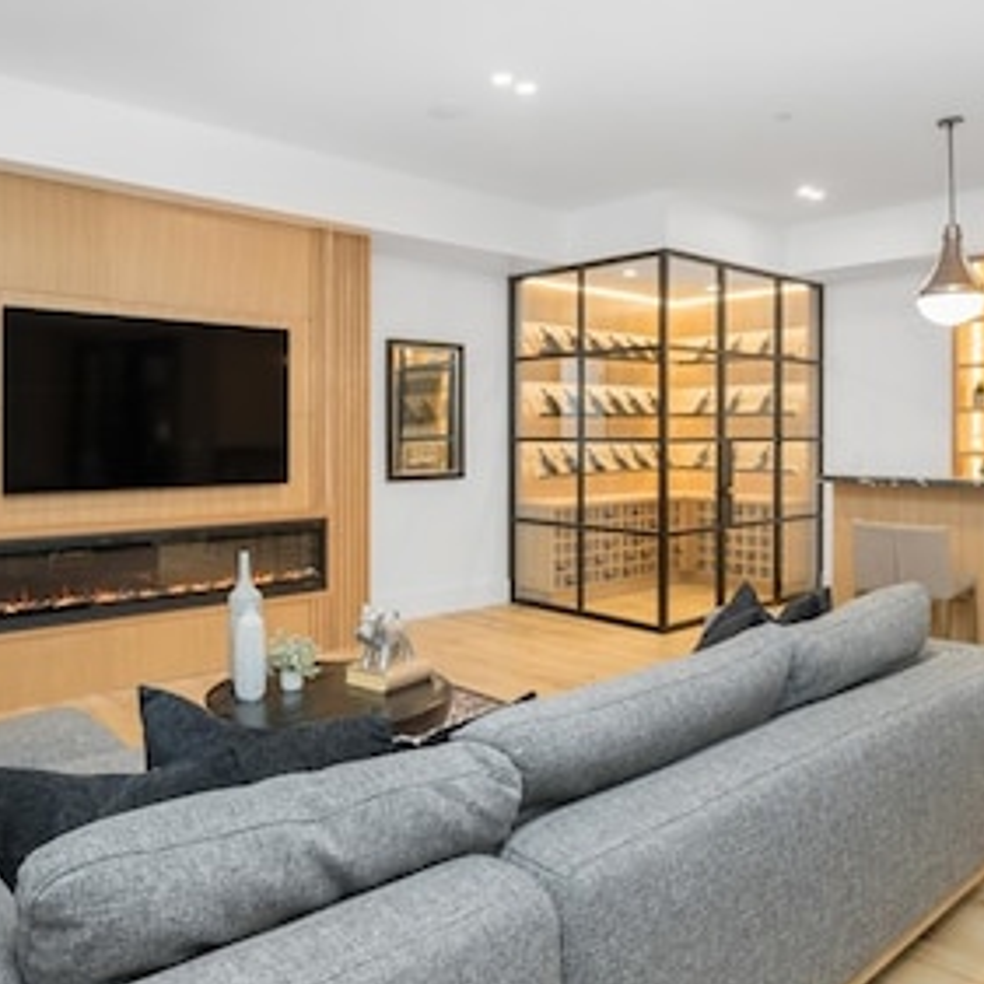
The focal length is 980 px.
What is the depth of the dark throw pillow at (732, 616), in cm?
268.0
